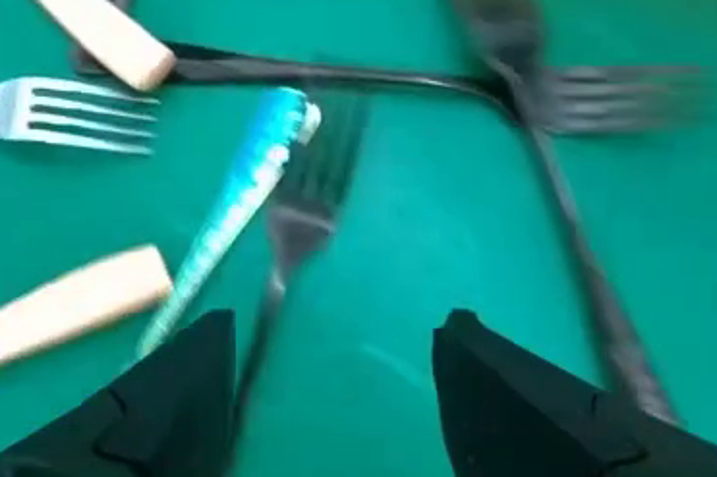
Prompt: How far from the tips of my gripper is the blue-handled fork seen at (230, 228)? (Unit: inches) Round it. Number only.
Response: 5

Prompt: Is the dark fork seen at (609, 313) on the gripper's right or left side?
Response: right

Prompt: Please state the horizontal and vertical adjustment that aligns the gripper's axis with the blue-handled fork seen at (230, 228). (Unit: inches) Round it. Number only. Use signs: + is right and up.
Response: [-1, -1]

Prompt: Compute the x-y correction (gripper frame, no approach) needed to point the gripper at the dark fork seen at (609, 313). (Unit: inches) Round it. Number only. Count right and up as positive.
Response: [4, -2]

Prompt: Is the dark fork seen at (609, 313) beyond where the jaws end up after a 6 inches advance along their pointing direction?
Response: No.

